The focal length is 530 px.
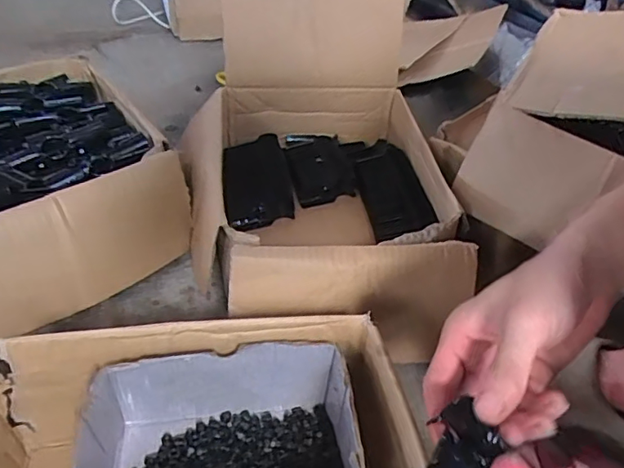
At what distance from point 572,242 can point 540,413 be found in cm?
11.1

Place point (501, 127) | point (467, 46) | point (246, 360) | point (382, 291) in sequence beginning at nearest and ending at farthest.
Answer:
point (246, 360) → point (382, 291) → point (501, 127) → point (467, 46)

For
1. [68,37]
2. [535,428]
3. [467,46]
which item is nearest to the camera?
[535,428]

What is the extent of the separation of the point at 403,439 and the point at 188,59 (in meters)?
1.047

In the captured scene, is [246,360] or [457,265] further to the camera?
[457,265]

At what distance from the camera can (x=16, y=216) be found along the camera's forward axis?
0.569 metres

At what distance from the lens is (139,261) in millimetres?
669

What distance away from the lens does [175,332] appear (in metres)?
0.458

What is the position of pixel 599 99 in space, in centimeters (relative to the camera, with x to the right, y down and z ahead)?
(33.4, -15.7, 60.1)

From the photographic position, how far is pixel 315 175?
0.759 meters

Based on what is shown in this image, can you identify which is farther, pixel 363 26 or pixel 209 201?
pixel 363 26

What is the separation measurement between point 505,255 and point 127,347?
1.548 ft

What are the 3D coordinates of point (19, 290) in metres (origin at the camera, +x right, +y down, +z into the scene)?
(-0.310, 0.060, 0.582)

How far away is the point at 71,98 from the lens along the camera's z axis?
802 millimetres

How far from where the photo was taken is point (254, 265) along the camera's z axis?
526mm

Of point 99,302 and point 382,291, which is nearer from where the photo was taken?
point 382,291

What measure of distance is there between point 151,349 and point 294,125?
1.583 feet

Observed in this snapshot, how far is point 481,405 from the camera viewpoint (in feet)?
0.939

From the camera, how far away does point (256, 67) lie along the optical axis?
2.527ft

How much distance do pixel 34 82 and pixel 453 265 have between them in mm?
670

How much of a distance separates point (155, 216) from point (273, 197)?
0.151 m

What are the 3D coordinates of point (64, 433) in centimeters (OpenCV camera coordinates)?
(-22.6, 18.3, 50.3)

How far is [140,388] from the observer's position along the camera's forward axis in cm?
47.9
